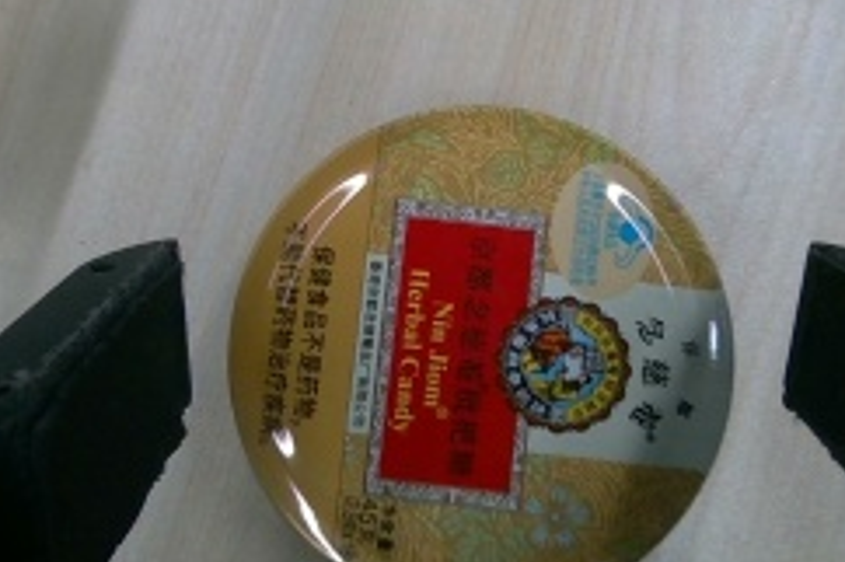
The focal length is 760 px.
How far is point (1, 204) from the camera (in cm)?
13.1
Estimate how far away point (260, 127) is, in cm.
13.2
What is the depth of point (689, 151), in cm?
13.2
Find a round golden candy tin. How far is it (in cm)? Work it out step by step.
Position in the image: (480, 347)
Edge pixels: (232, 361), (731, 361)
Apparent size = 731 - 232 = 499 px
Physical size ≈ 6.9 cm
Depth = focal length · physical size / apparent size = 760 · 6.9 / 499 = 10.5 cm
